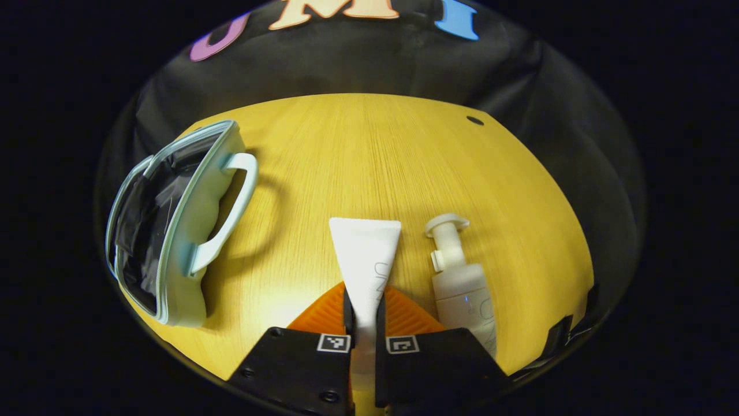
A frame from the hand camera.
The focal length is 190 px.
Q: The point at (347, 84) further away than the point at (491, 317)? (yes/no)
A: Yes.
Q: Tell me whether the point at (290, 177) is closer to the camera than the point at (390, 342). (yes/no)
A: No.
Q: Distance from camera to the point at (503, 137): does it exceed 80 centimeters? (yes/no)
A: No.
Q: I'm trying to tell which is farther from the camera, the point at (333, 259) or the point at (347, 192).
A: The point at (347, 192).
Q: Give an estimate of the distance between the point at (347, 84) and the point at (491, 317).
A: 65.9 centimeters.
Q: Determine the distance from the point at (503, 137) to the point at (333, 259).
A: 52.2 centimeters.
